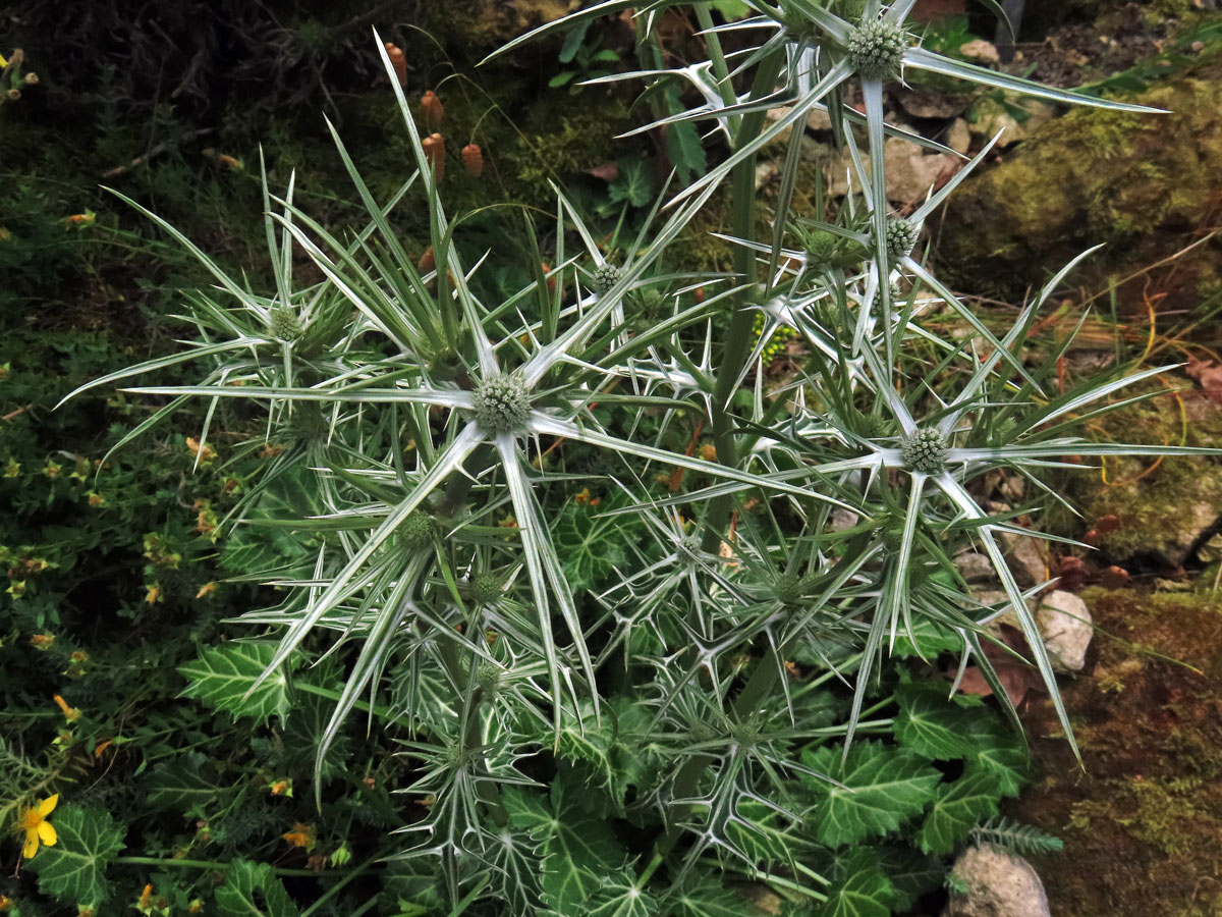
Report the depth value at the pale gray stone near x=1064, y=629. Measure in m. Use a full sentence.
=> The distance between the camera and the pale gray stone near x=1064, y=629 comes out to 0.495 m.
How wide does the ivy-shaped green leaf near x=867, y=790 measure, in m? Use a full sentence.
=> The real-world width of the ivy-shaped green leaf near x=867, y=790 is close to 0.065 m.
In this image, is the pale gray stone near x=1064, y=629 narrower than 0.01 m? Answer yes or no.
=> No.
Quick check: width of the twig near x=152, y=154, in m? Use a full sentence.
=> The real-world width of the twig near x=152, y=154 is close to 0.004 m.
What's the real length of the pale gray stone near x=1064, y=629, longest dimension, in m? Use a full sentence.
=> Measured end to end, the pale gray stone near x=1064, y=629 is approximately 0.045 m.
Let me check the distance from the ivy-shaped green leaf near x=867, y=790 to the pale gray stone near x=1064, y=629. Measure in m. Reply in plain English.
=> Straight-line distance, the ivy-shaped green leaf near x=867, y=790 to the pale gray stone near x=1064, y=629: 0.144 m.
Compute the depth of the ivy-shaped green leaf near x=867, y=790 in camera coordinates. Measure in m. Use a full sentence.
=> Seen from the camera, the ivy-shaped green leaf near x=867, y=790 lies at a depth of 0.460 m.
